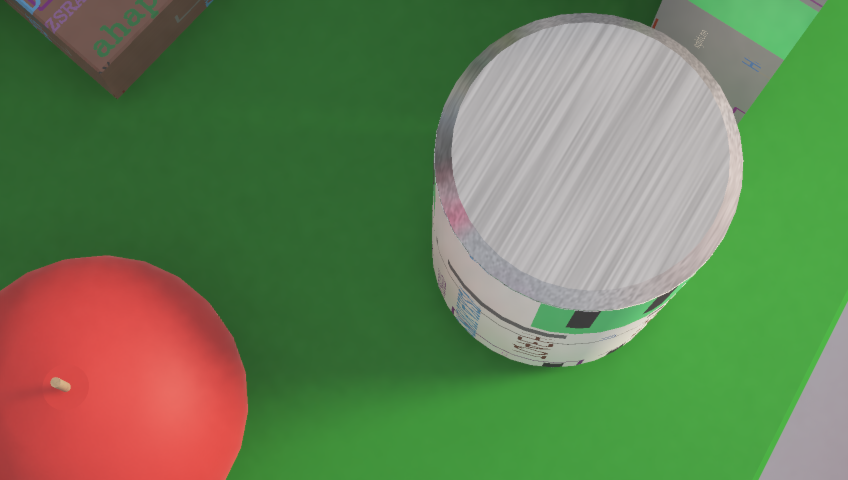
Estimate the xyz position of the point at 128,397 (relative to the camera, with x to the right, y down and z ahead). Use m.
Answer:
(-0.075, 0.040, 0.362)

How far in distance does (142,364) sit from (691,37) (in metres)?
0.18

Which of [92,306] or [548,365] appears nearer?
[92,306]

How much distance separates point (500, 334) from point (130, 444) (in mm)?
106

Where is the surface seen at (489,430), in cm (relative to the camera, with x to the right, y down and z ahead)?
(2.0, 5.8, 43.3)

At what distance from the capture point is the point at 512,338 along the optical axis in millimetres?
397

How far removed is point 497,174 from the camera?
337 mm

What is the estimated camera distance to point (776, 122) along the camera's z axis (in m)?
0.45

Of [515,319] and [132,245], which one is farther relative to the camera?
[132,245]

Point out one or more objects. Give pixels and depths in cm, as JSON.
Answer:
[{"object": "can", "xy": [578, 185], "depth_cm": 33.6}]

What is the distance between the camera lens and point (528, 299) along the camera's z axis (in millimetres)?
337

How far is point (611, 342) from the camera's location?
1.308ft

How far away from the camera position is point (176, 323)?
0.38 meters

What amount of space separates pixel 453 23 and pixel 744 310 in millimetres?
130

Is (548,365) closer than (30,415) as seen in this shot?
No

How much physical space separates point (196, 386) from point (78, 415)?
0.03 metres

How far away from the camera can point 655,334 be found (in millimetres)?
440

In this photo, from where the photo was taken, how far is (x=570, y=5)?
46.3 centimetres
